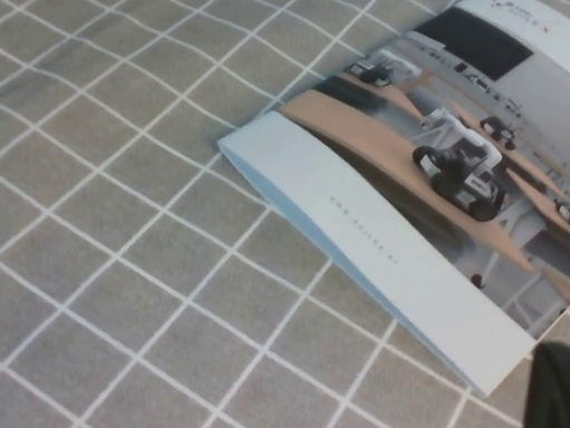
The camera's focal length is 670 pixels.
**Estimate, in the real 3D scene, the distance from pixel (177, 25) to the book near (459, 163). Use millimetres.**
212

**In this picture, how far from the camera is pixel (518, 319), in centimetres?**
36.2

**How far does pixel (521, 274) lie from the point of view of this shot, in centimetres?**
37.8

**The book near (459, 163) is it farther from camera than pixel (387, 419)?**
yes

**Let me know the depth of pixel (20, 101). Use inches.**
16.3

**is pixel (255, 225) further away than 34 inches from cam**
no

